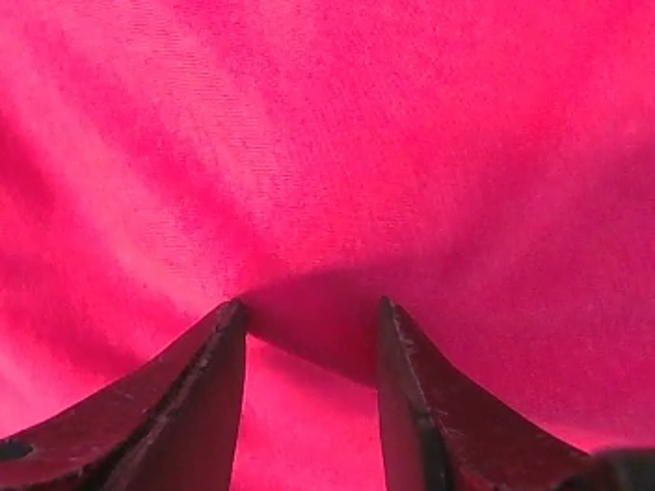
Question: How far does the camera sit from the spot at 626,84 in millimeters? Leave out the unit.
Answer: 117

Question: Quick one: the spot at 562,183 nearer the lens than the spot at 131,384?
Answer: nope

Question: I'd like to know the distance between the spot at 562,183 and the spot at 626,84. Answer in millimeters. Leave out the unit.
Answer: 19

